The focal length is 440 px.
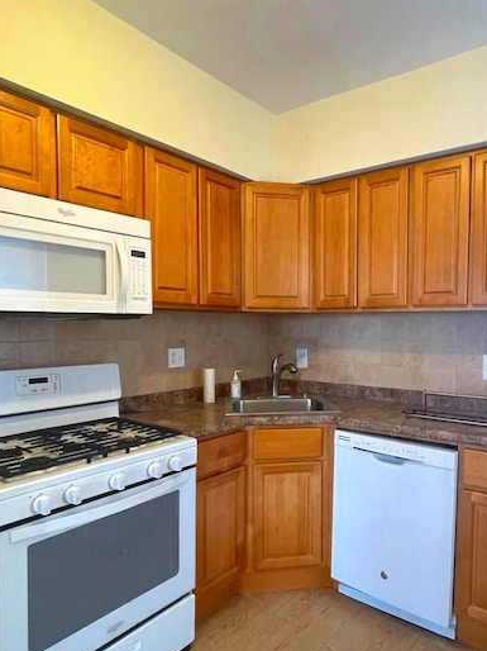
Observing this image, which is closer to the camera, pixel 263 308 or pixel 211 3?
pixel 211 3

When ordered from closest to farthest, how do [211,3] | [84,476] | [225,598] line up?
[84,476]
[211,3]
[225,598]

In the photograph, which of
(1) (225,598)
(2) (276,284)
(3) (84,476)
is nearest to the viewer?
(3) (84,476)

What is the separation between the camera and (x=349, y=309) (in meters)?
2.48

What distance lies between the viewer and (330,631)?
194cm

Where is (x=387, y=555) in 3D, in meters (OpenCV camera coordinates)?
(0.69, 1.10, 1.98)

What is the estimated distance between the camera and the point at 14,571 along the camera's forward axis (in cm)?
139

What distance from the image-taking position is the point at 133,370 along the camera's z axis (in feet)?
8.09

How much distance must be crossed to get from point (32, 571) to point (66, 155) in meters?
1.52

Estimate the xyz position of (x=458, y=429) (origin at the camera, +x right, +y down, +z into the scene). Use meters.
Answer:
(0.96, 0.46, 1.83)

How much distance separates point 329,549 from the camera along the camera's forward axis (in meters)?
2.22

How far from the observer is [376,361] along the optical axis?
106 inches

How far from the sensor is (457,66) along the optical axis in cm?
202

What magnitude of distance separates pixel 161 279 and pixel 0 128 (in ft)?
2.68

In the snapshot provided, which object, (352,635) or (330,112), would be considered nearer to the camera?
(352,635)

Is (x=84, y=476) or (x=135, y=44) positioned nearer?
(x=84, y=476)

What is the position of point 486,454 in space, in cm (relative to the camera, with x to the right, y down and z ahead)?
(101, 54, 170)

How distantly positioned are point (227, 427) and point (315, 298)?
0.96m

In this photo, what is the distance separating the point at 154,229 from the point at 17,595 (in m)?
1.53

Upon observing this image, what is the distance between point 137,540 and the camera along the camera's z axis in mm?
1690

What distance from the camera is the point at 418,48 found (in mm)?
2003

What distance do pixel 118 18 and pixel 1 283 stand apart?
4.07 ft

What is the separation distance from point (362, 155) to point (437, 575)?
210cm
